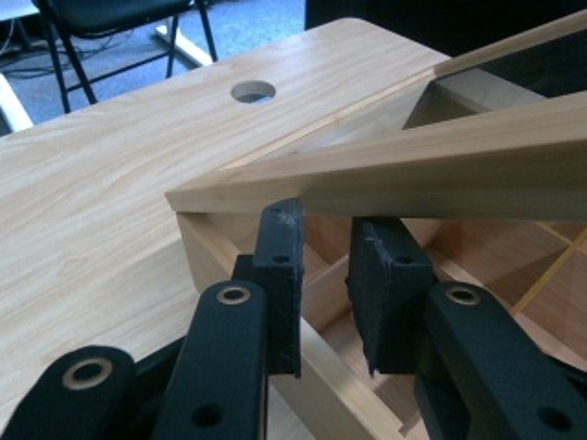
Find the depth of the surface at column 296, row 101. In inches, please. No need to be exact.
The surface at column 296, row 101 sits about 17 in away.
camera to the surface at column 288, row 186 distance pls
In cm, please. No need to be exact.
Its depth is about 12 cm.
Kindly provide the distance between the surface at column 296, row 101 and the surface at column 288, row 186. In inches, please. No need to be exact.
About 13 in.
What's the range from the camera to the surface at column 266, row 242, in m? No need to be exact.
Looks like 0.08 m.
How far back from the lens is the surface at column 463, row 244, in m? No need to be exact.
It's 0.26 m away.
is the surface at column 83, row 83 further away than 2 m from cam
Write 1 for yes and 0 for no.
0
